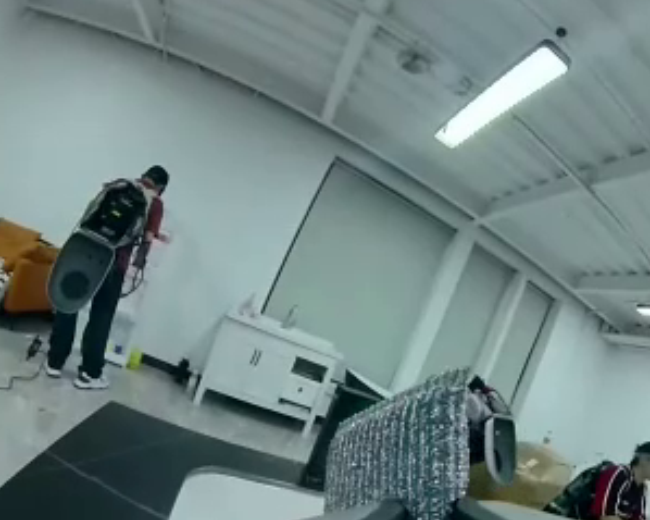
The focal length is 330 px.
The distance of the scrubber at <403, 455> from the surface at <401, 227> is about 3.5m.
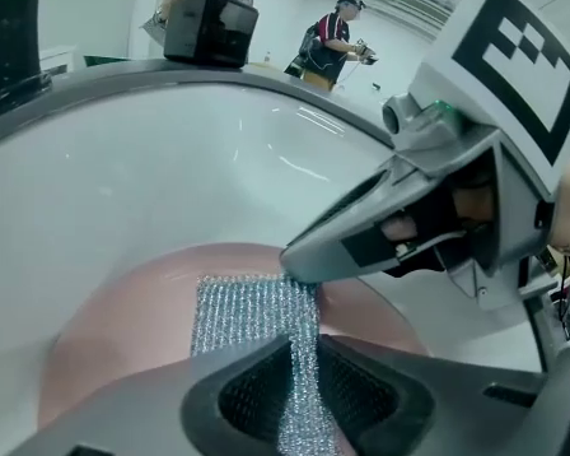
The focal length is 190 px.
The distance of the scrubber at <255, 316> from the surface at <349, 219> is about 0.1m.
